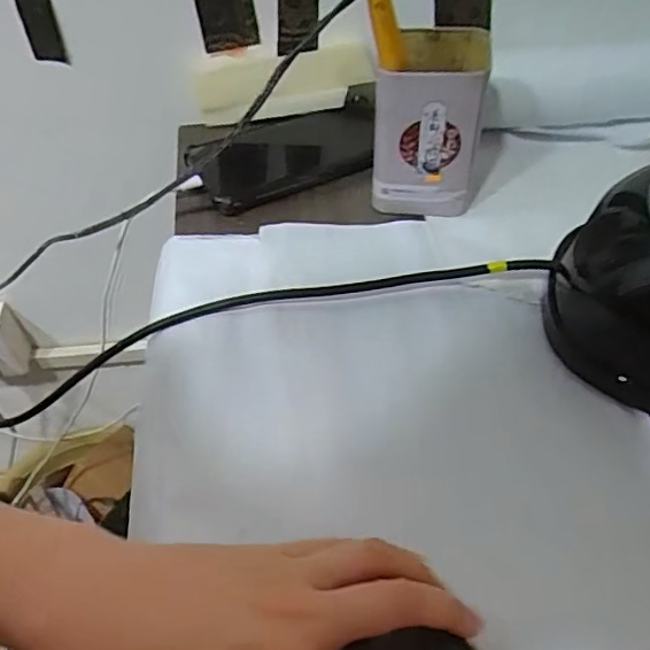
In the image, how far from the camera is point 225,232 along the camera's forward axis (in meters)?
0.484

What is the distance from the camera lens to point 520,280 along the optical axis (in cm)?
44.7

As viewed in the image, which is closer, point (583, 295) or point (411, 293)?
point (583, 295)

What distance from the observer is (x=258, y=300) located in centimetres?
43.1

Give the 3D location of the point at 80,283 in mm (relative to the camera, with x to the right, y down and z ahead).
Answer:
(-265, -46, 719)

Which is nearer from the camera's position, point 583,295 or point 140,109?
point 583,295

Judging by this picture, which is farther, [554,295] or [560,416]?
[554,295]

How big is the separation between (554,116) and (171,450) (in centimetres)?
39.7

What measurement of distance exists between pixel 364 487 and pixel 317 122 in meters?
0.336

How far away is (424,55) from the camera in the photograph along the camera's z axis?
0.467 meters

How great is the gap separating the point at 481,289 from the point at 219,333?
0.177m

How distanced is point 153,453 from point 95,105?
347 mm

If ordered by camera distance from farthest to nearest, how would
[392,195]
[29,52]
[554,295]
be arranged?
[29,52] → [392,195] → [554,295]

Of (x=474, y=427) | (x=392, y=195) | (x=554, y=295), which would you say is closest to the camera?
(x=474, y=427)

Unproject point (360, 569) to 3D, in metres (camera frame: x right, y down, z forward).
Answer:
(0.014, 0.100, 0.272)

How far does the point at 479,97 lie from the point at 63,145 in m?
0.401

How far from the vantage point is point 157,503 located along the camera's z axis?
37.3 centimetres

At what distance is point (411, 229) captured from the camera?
48.7 centimetres

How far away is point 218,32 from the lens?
1.801 ft

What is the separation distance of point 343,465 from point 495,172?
10.85 inches

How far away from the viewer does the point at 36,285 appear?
73.2cm

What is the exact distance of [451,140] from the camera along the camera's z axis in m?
0.441

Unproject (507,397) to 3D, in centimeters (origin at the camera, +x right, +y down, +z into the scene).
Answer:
(10.7, 4.3, 38.7)
